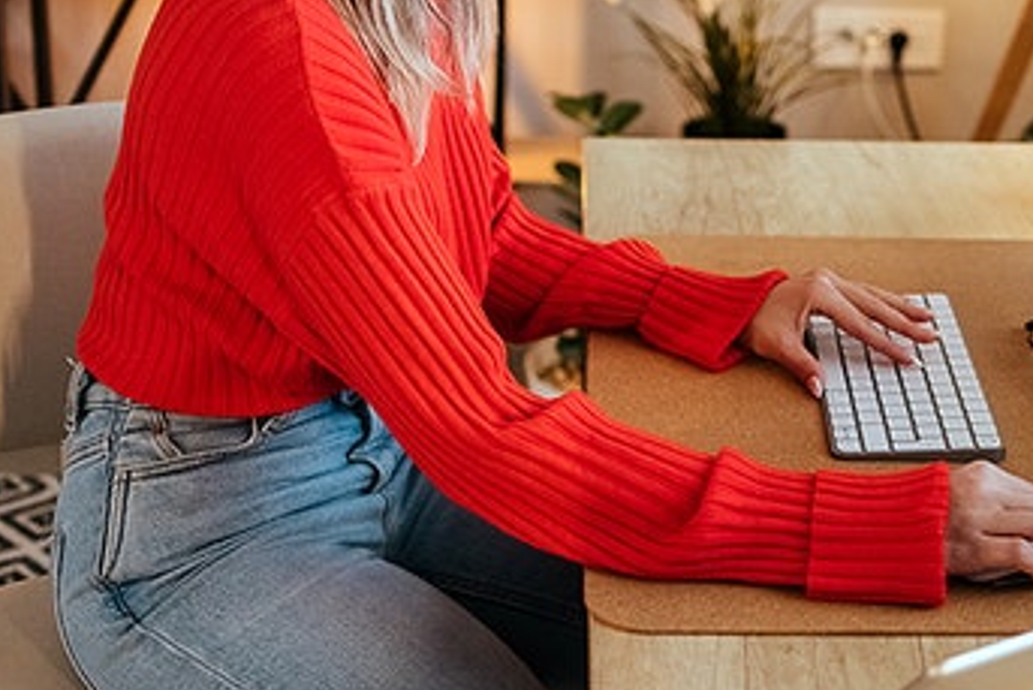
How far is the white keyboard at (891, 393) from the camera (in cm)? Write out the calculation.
Edge pixels: (818, 400), (989, 400)
Physical size ≈ 10.9 cm
Size in pixels = 989 − 818 = 171 px
Focal length ≈ 2410 px
Depth = focal length × physical size ÷ size in pixels = 2410 × 10.9 ÷ 171 = 153.6 cm
